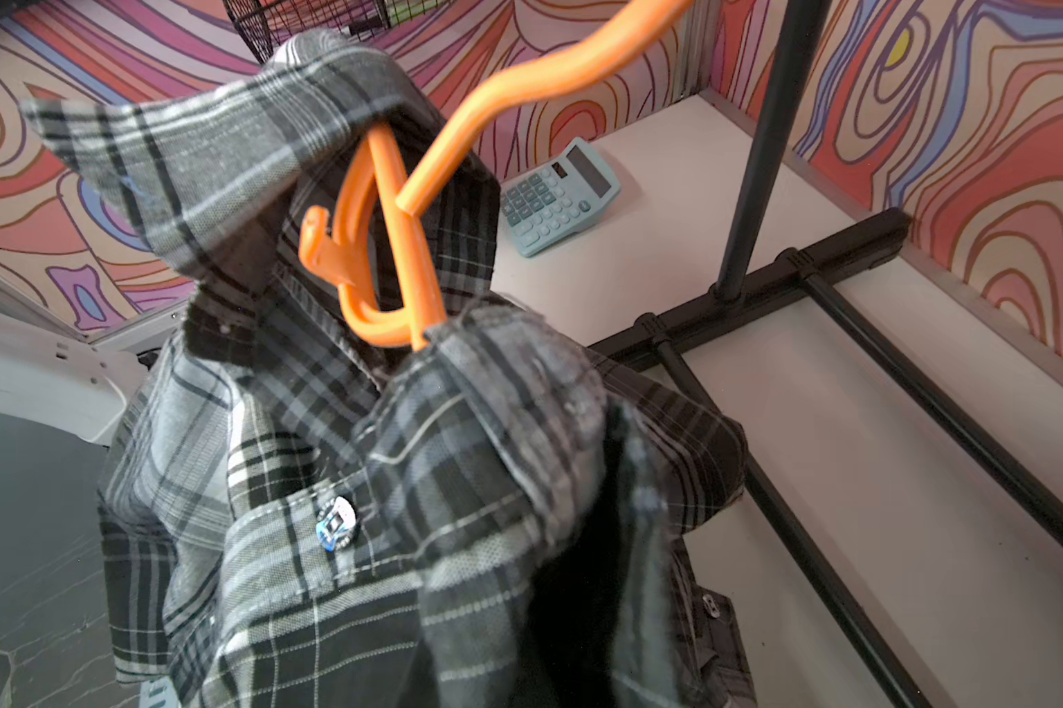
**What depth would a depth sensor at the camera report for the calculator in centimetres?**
60.5 cm

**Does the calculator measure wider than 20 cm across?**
no

